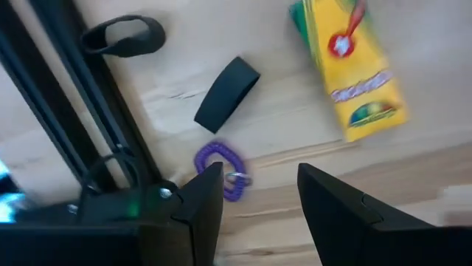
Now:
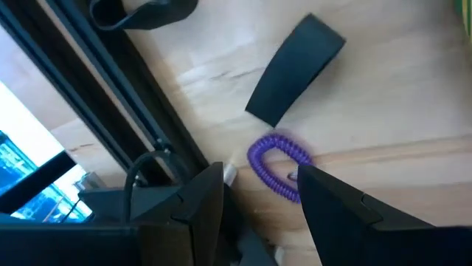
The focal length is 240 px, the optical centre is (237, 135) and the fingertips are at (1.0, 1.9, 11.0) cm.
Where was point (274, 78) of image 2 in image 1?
[215, 97]
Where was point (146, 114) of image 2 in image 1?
[112, 123]
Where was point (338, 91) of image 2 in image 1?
[257, 110]
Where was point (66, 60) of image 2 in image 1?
[41, 74]
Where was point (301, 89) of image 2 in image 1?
[233, 106]
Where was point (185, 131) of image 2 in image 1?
[142, 141]
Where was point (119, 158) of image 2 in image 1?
[74, 165]
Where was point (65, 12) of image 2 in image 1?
[58, 37]
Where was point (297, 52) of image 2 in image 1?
[230, 80]
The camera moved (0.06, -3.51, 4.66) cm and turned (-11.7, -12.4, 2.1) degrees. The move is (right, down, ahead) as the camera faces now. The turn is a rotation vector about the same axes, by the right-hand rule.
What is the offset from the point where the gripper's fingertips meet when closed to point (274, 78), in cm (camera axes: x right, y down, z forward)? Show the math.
Same point in image 1: (215, 97)
Lens distortion: small
Corrected for the turn = (215, 97) rotated by (11.7, 12.4, -2.1) degrees = (265, 44)
Shift in y = 44 - 78 = -34 px
Pixels from centre = 44 - 135 = -91 px
Depth = (focal length * move down - pixels from centre * move ahead) / shift = (240 * (-3.51) - (-91) * 4.66) / (-34) = (-842.4 - (-424.06)) / (-34) = -418.34 / (-34) = 12.3 cm
Right of the camera = (x - centre x) * depth / focal length = (274 - 237) * 12.3 / 240 = 1.9 cm
Down from the camera = (y - centre y) * depth / focal length = (78 - 135) * 12.3 / 240 = -2.9 cm
From the fingertips = (right, down, depth) - fingertips = (1.9, -2.9, 12.3) - (1.0, 1.9, 11.0) = (0.9, -4.8, 1.3) cm
Between the fingers? no
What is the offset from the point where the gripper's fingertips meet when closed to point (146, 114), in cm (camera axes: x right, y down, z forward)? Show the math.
Same point in image 1: (112, 123)
Lens distortion: small
Corrected for the turn = (112, 123) rotated by (11.7, 12.4, -2.1) degrees = (169, 79)
Shift in y = 79 - 114 = -35 px
Pixels from centre = 79 - 135 = -56 px
Depth = (focal length * move down - pixels from centre * move ahead) / shift = (240 * (-3.51) - (-56) * 4.66) / (-35) = (-842.4 - (-260.96)) / (-35) = -581.44 / (-35) = 16.6 cm
Right of the camera = (x - centre x) * depth / focal length = (146 - 237) * 16.6 / 240 = -6.3 cm
Down from the camera = (y - centre y) * depth / focal length = (114 - 135) * 16.6 / 240 = -1.5 cm
From the fingertips = (right, down, depth) - fingertips = (-6.3, -1.5, 16.6) - (1.0, 1.9, 11.0) = (-7.3, -3.4, 5.6) cm
Between the fingers? no
